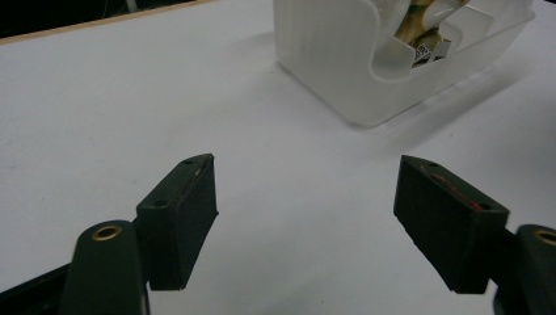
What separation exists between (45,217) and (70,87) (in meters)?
0.131

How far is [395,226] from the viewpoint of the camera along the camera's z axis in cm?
17.4

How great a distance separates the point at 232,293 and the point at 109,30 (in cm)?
31.0

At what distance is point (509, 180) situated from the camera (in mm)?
202

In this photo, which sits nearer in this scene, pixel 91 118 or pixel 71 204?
pixel 71 204

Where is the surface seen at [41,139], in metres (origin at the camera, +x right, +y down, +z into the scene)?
(-0.173, -0.013, 0.206)

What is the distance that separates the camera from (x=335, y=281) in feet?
0.495

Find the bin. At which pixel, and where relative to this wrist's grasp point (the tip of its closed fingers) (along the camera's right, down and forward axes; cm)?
(341, 59), offset (3.5, -7.7, 8.8)

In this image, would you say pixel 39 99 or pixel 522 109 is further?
pixel 522 109

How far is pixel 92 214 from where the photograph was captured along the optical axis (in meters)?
0.169

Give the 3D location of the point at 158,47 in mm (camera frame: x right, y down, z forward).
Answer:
(-124, -113, 292)

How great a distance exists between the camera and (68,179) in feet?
0.607

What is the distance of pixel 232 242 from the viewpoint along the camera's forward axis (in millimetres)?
163

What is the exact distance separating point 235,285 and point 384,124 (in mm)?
168

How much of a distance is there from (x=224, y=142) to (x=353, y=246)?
11.5 centimetres

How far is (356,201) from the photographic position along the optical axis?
18.4cm

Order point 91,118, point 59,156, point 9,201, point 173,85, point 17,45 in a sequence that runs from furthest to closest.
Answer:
point 17,45 → point 173,85 → point 91,118 → point 59,156 → point 9,201

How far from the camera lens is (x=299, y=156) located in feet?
0.678
